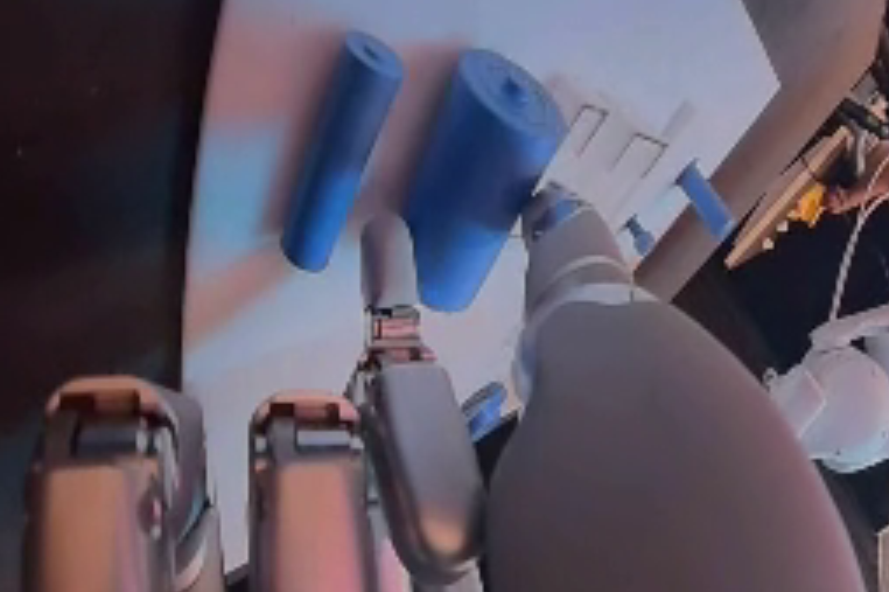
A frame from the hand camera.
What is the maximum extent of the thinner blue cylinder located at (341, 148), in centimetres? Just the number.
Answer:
4.7
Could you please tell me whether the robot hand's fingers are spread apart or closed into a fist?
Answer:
Spread apart
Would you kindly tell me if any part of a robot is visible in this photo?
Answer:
Yes, a robotic hand is visible.
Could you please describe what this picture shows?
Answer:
A dark grey robotic hand reaches toward blue cylindrical objects on a pale surface, with a wooden edge and assorted items off to the right.
